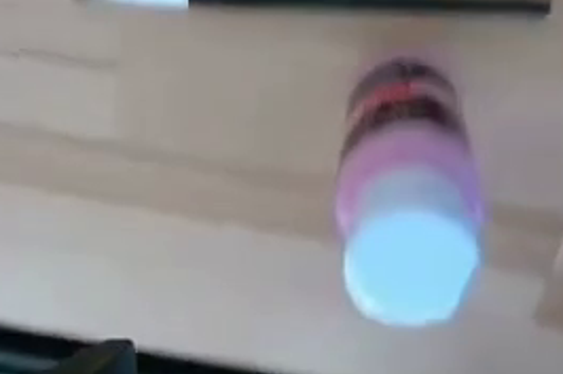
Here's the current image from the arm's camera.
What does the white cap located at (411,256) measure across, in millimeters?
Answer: 25 mm.
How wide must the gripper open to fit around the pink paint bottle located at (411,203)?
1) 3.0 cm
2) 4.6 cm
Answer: 1) 3.0 cm
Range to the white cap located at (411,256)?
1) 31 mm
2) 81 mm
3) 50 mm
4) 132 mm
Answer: 4) 132 mm
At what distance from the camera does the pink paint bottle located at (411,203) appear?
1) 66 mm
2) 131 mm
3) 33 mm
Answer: 2) 131 mm
